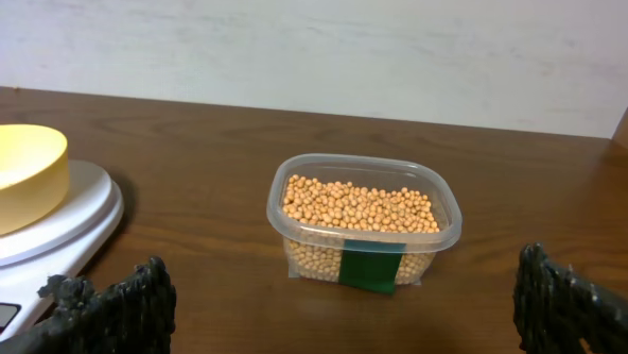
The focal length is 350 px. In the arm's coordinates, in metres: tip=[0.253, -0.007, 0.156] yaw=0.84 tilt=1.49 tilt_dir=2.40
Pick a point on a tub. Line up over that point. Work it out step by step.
Tub: at (308, 257)
Spot straight below the gripper: below the picture
Gap right in the picture ≈ -0.013 m
Gap up in the picture ≈ 0.140 m
Picture right, in the arm's axes = (cos(yaw), sin(yaw)) = (cos(0.84), sin(0.84)) = (0.667, 0.745)
Picture up, in the arm's axes = (-sin(yaw), cos(yaw)) = (-0.745, 0.667)
Move = gap right × picture right + gap up × picture up = -0.013 × (0.667, 0.745) + 0.140 × (-0.745, 0.667) = (-0.113, 0.084) m
Target = tip + move = (0.253, -0.007) + (-0.113, 0.084) = (0.140, 0.077) m
Distance to move = √((-0.113)² + 0.084²) = 0.141 m
Lined up before moving (within 0.02 m)? 0.141 ≥ 0.02, so no
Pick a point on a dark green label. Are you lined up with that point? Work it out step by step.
Dark green label: at (370, 270)
Spot straight below the gripper: below the picture
Gap right in the picture ≈ 0.038 m
Gap up in the picture ≈ 0.137 m
Picture right, in the arm's axes = (cos(yaw), sin(yaw)) = (cos(0.84), sin(0.84)) = (0.667, 0.745)
Picture up, in the arm's axes = (-sin(yaw), cos(yaw)) = (-0.745, 0.667)
Move = gap right × picture right + gap up × picture up = 0.038 × (0.667, 0.745) + 0.137 × (-0.745, 0.667) = (-0.077, 0.120) m
Target = tip + move = (0.253, -0.007) + (-0.077, 0.120) = (0.176, 0.113) m
Distance to move = √((-0.077)² + 0.120²) = 0.143 m
Lined up (within 0.02 m)? 0.143 ≥ 0.02, so no
